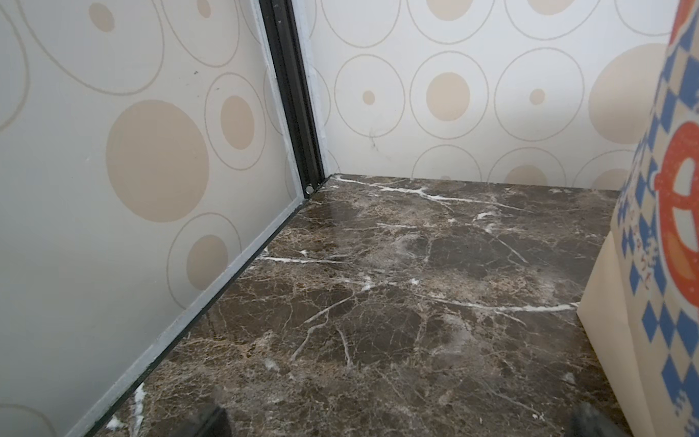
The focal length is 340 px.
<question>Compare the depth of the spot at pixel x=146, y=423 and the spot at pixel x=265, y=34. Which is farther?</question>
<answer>the spot at pixel x=265, y=34</answer>
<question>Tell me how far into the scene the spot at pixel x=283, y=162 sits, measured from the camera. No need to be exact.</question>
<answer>about 53 centimeters</answer>
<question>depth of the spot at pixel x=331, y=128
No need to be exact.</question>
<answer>about 53 centimeters</answer>
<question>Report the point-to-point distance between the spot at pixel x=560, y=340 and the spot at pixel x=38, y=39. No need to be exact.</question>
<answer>about 41 centimeters</answer>
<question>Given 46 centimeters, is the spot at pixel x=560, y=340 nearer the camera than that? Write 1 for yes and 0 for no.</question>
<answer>1</answer>
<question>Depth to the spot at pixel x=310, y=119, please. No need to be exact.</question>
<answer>about 52 centimeters</answer>
